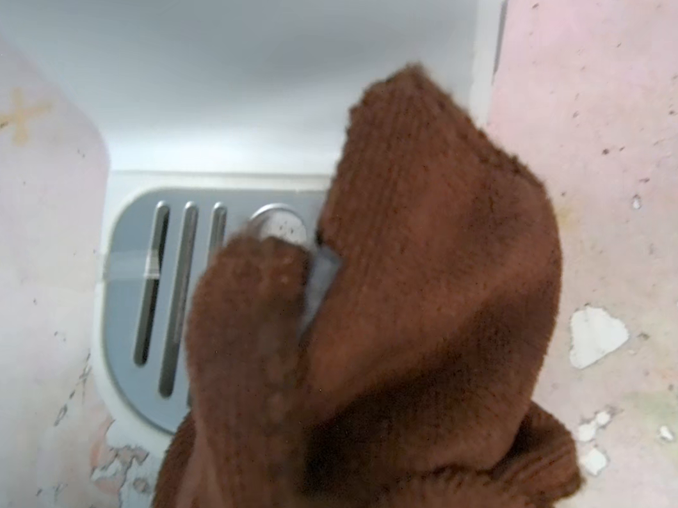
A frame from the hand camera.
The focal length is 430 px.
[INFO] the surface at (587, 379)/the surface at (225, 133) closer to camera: the surface at (587, 379)
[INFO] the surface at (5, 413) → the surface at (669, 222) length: 228 mm
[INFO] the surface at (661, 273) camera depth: 126 mm
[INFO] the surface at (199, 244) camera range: 152 mm
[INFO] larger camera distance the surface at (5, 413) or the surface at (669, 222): the surface at (5, 413)
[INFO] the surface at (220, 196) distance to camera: 155 mm
